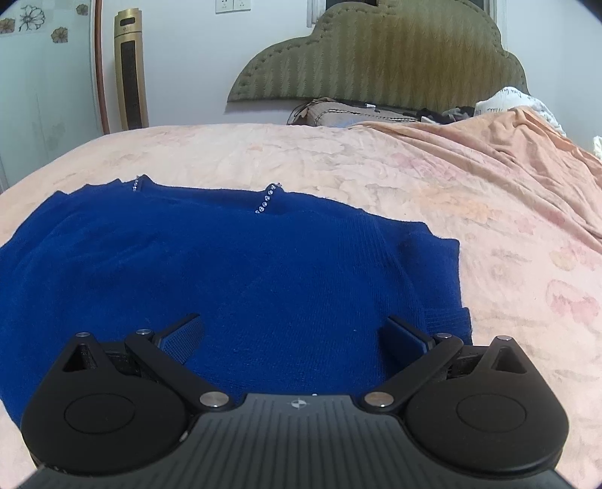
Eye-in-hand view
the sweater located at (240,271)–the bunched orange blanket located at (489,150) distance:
520 mm
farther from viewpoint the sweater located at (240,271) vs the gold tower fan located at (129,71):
the gold tower fan
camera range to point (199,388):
61 mm
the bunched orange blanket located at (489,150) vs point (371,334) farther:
the bunched orange blanket located at (489,150)
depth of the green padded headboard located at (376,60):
1099 mm
